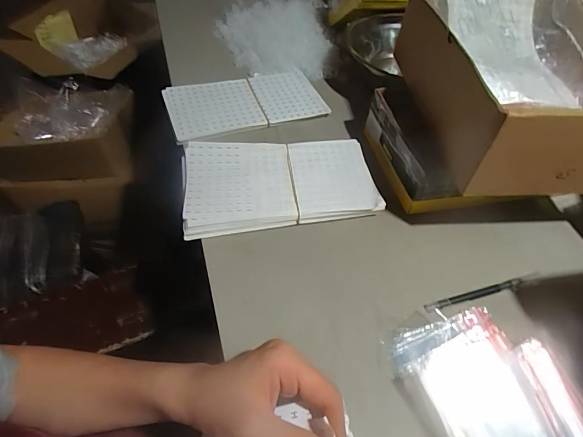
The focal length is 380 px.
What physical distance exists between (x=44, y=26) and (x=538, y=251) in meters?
1.765

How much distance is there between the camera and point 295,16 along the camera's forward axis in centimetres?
82.9

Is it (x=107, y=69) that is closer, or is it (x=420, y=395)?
(x=420, y=395)

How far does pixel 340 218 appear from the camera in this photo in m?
0.456

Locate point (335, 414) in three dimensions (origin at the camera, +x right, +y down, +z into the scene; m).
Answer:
(0.030, 0.135, 0.260)

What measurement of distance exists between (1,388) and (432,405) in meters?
0.388

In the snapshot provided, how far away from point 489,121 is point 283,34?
21.14 inches

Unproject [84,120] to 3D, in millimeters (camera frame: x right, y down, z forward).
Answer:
(-653, -310, 1194)

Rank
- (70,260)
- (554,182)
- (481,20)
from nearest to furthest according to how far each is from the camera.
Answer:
(554,182) → (481,20) → (70,260)

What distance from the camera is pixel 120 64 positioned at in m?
1.240

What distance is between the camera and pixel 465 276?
16.16 inches

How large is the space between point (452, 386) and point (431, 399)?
23 millimetres

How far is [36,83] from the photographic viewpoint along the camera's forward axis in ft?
3.881

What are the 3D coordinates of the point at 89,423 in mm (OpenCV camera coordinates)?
(-179, 181, 334)

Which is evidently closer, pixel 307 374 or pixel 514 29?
pixel 307 374

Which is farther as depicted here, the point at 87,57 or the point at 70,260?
the point at 87,57

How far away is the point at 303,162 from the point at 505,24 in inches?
13.04

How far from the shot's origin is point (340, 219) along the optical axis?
45.5 cm

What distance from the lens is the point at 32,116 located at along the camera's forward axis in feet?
3.871

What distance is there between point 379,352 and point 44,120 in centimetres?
126.5

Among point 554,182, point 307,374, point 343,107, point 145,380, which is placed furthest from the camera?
point 343,107

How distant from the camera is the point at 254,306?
39.0 cm

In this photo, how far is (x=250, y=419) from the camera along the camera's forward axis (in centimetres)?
26.0
